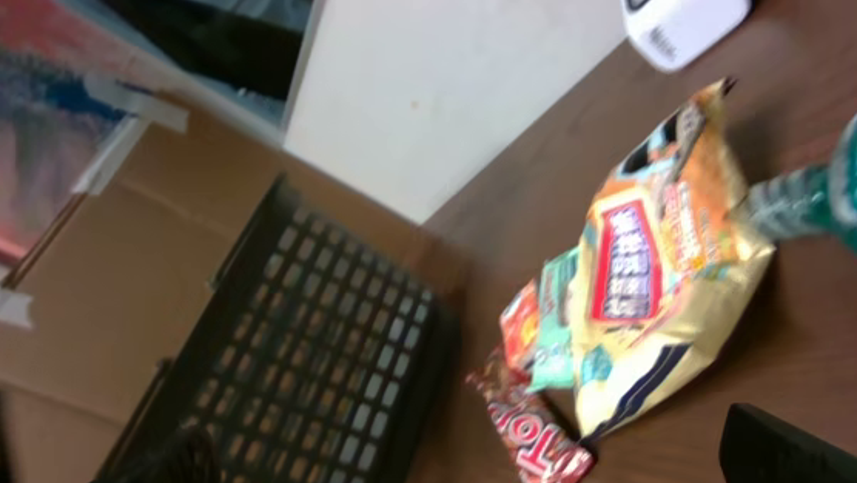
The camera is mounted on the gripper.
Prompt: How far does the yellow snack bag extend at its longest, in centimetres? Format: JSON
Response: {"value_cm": 17.8}

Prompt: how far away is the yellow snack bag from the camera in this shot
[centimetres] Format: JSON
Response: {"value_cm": 29.2}

